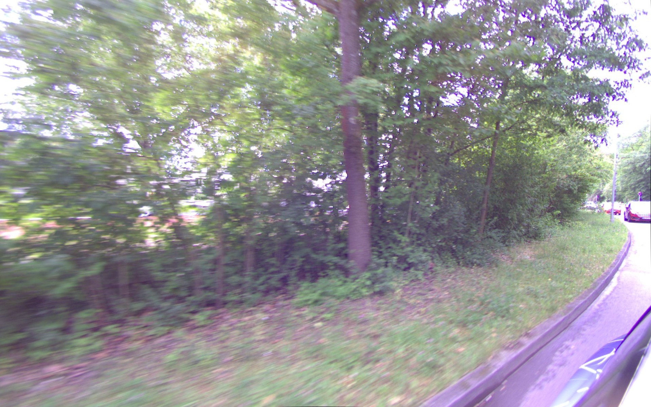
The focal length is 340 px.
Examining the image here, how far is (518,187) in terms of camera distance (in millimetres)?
10521

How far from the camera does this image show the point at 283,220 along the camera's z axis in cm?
480

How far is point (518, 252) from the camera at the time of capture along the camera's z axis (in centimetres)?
843

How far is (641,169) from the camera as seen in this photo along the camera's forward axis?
67783 mm

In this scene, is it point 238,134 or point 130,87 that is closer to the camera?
point 130,87

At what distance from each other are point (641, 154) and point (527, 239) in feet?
258

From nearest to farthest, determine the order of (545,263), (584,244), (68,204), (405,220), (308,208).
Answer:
1. (68,204)
2. (308,208)
3. (405,220)
4. (545,263)
5. (584,244)

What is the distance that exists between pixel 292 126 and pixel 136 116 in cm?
212

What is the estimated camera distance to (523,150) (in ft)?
33.8

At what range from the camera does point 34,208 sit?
3534 millimetres

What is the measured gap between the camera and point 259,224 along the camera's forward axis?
4.91 meters

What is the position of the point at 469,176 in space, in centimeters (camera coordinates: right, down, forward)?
(388, -58, 882)

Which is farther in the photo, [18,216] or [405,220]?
[405,220]

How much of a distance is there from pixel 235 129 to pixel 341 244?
248 cm

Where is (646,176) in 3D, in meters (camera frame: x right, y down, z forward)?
(63.16, -4.28, 65.37)

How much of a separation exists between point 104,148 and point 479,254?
7.22 meters

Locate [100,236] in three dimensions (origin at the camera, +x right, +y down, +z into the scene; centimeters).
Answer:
(-264, 43, 404)

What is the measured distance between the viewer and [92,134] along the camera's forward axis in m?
3.68

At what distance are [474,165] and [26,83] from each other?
945 centimetres

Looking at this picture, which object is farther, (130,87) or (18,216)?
(18,216)

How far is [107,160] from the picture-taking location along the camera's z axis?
4.08 metres

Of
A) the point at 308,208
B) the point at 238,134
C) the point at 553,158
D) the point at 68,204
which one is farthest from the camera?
the point at 553,158

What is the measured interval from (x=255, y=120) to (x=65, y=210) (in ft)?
9.78
